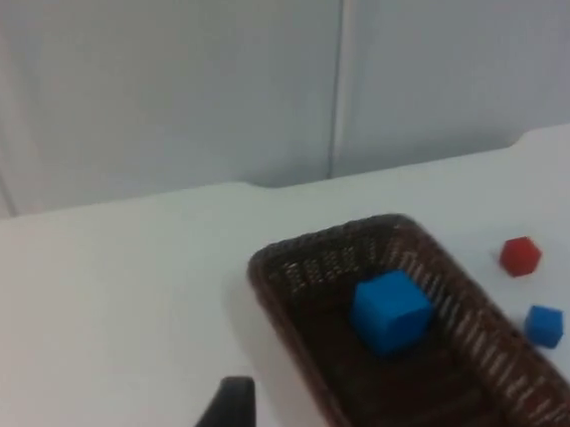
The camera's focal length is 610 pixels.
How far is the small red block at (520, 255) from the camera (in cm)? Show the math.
Actual size ≈ 4.1 cm
Edge pixels: (520, 237), (520, 275)
Apparent size = 275 − 237 = 38 px
Distance = focal length × actual size / apparent size = 610 × 4.1 / 38 = 65.8 cm
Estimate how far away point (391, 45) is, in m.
0.711
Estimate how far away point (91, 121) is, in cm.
66.8
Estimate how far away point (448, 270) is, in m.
0.586
